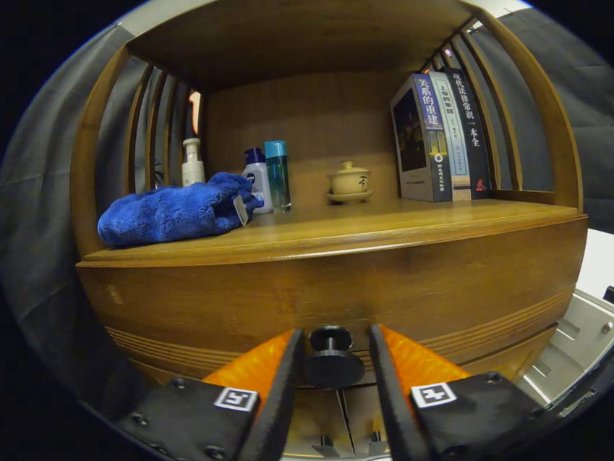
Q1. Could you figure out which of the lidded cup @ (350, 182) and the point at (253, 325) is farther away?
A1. the lidded cup @ (350, 182)

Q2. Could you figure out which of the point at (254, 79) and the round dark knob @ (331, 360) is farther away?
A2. the point at (254, 79)

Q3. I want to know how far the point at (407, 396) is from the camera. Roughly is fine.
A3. ~6 cm

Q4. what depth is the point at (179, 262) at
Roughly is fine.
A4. ~15 cm

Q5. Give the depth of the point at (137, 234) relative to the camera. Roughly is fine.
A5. ~20 cm

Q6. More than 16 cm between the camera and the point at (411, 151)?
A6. yes

